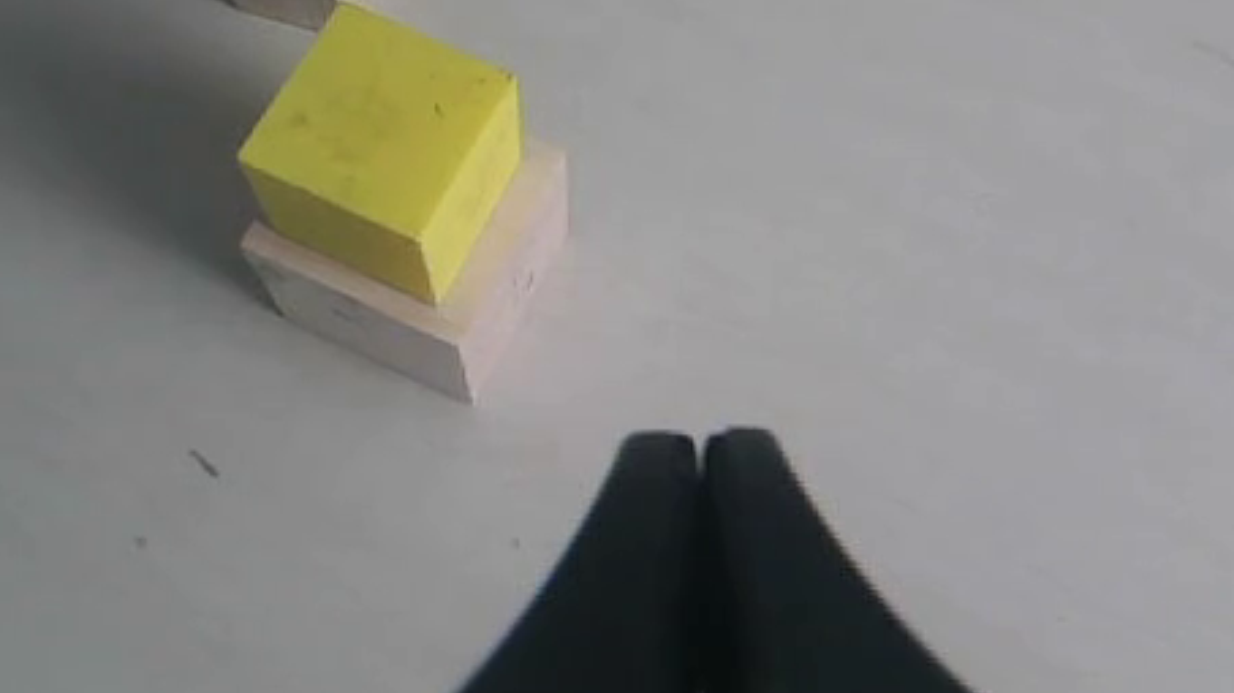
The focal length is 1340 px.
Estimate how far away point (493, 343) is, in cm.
48.7
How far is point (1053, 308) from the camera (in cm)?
53.6
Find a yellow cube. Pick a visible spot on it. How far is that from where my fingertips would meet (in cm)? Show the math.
Where the fingertips would meet: at (699, 535), depth ≈ 12.0 cm
Yellow cube: at (381, 158), depth ≈ 39.5 cm
Forward = object depth - fingertip depth = 39.5 - 12.0 = 27.5 cm
Right of the fingertips ≈ -9.0 cm
Down from the fingertips ≈ -3.4 cm
Distance = √(forward² + right² + down²) = √(27.5² + (-9.0)² + (-3.4)²) = 29.1 cm
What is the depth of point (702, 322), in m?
0.525
